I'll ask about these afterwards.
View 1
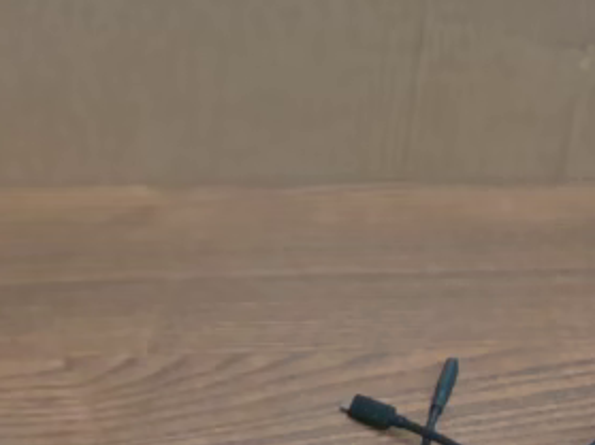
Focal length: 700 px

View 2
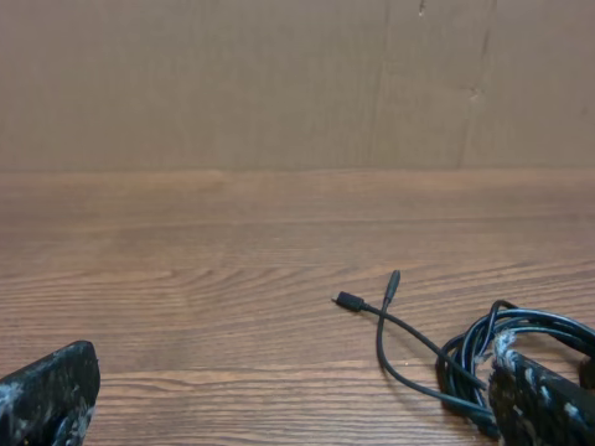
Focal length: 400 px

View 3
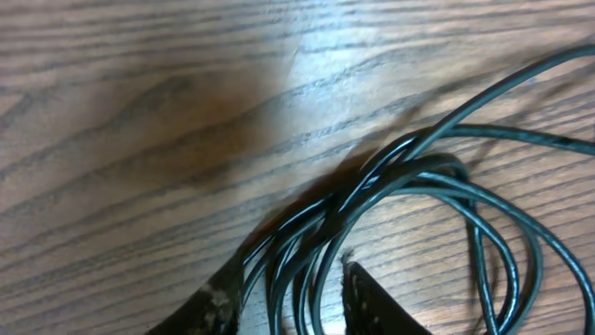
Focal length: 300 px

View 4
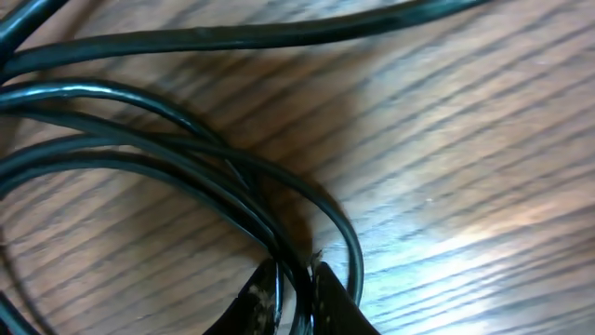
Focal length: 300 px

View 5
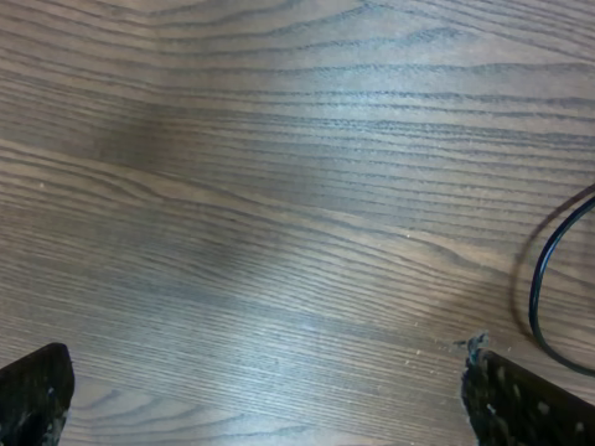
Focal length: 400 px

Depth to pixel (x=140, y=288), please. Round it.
26 centimeters
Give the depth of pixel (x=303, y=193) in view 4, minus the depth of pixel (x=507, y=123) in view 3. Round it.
-3 centimeters
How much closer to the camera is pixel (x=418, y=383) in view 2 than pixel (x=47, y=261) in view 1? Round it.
20 centimeters
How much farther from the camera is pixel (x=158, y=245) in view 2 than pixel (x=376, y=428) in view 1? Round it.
9 centimeters
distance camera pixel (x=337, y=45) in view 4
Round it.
8 centimeters
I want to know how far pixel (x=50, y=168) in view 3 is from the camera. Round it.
11 centimeters
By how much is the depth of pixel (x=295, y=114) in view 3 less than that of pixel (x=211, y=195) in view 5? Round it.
13 centimeters
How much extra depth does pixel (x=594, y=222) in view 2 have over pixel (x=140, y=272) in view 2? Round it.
10 centimeters
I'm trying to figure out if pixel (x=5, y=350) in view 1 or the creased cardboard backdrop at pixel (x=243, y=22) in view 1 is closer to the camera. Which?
pixel (x=5, y=350) in view 1
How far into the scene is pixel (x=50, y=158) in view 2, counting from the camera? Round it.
58 centimeters
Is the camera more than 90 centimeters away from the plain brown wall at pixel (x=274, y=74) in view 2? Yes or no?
no
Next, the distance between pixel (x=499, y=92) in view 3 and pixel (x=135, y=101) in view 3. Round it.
14 centimeters
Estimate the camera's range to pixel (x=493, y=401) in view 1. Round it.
36 centimeters
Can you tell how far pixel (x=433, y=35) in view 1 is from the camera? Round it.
58 centimeters
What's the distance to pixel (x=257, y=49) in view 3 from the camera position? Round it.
11 centimeters
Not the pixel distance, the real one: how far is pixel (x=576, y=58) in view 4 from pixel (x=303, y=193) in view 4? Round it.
9 centimeters
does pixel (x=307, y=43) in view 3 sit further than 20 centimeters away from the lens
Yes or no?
no
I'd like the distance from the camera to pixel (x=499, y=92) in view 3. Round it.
12 centimeters
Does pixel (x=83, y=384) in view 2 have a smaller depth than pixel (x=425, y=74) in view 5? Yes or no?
yes
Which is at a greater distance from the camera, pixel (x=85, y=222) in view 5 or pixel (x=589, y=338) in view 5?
pixel (x=589, y=338) in view 5
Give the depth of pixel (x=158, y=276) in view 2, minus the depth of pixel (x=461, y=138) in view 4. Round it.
30 centimeters
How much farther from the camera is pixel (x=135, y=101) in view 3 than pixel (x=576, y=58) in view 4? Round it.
2 centimeters
